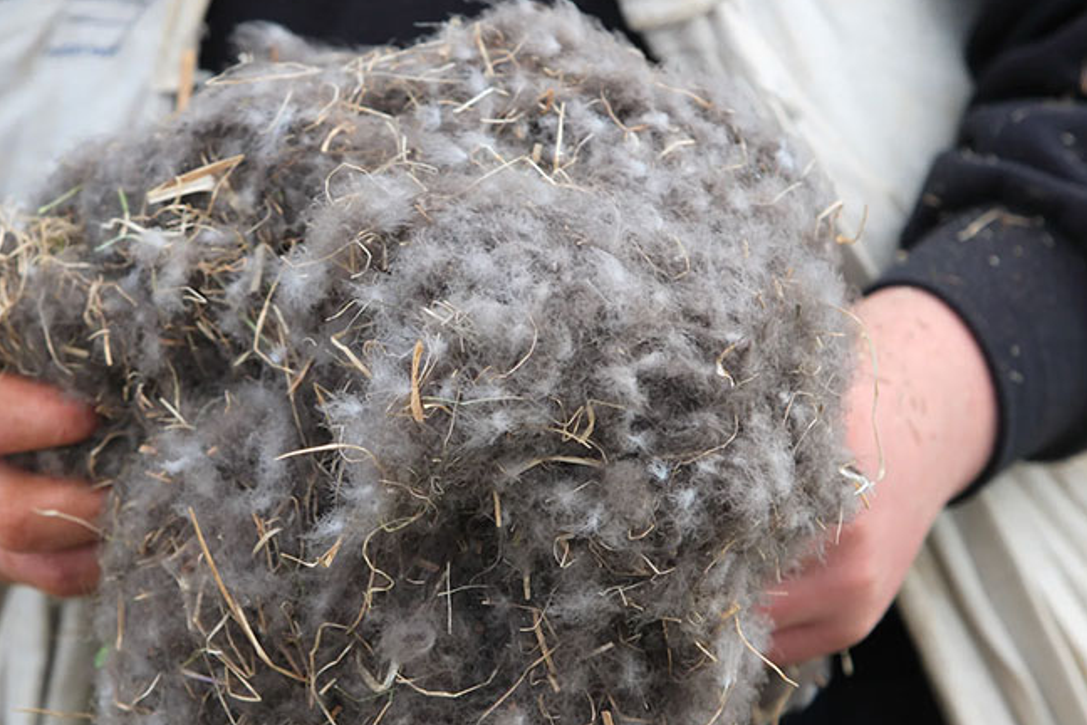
Which one is closer to the lens, pixel x=712, y=526 or the ribbed cuff at x=1022, y=324, in this image? Answer in a sentence. Answer: Pixel x=712, y=526 is closer.
From the camera, how far is pixel x=24, y=390 (centimetres)? Tell me briefly. Answer: Close to 54.6 cm.
Tell me the distance from the viewpoint to pixel x=67, y=477. Use centimetres. Answer in a sentence. Answer: I'd estimate 56.0 cm.
Please verify whether the lens is less than 84 cm from pixel x=529, y=405. Return a boolean. Answer: true
what's the real distance the ribbed cuff at x=1022, y=324 to pixel x=67, y=477
Use centimetres. Tell me briefly. Answer: Around 28.1 cm, point to point.
